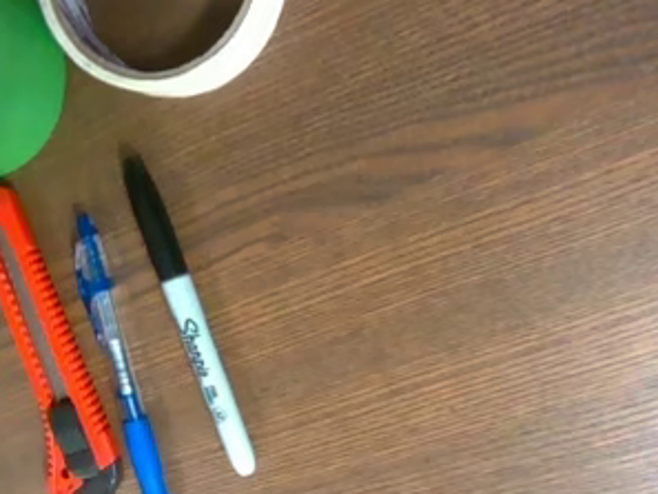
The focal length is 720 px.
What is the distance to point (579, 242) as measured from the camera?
26.8 centimetres

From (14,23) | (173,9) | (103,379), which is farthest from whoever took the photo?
(103,379)

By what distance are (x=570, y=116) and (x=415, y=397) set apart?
11.9 centimetres

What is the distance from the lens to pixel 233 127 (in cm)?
28.3

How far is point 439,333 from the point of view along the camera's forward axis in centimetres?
28.0

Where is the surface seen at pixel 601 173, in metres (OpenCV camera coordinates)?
(0.096, -0.026, 0.264)

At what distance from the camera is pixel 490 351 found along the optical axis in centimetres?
27.7

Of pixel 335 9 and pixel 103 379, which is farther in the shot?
pixel 103 379

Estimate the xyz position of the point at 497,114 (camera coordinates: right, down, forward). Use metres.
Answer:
(0.060, -0.048, 0.268)

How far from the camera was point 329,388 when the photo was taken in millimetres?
289

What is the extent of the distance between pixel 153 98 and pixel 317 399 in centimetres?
13.8

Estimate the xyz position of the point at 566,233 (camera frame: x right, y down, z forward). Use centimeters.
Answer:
(8.6, -0.4, 26.8)

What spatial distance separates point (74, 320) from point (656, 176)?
23.6cm

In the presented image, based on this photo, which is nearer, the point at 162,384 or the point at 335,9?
the point at 335,9

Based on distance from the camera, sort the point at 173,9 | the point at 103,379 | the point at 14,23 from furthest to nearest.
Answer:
the point at 103,379, the point at 173,9, the point at 14,23

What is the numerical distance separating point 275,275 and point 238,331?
0.093 ft

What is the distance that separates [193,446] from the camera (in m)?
0.30

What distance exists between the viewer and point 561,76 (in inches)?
10.34

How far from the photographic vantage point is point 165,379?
0.985 feet

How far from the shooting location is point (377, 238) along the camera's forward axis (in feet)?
0.92

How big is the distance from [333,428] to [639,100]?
16.6 centimetres

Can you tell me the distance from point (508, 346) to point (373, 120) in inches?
3.91
